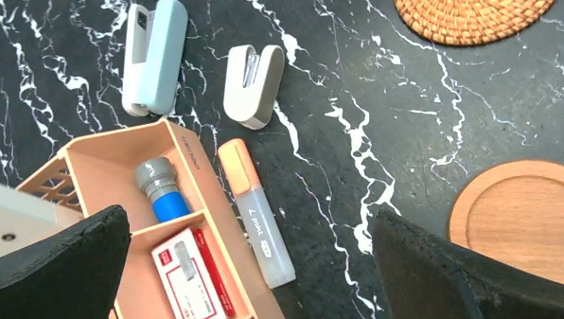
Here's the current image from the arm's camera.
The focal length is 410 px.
lens-to-pixel [337, 219] distance: 11.7 in
pixel [79, 72] depth: 16.5 in
pixel [173, 62] distance from viewpoint: 14.2 in
pixel [180, 230] depth value: 11.6 in
sensor-to-pixel [531, 18] distance: 10.7 in
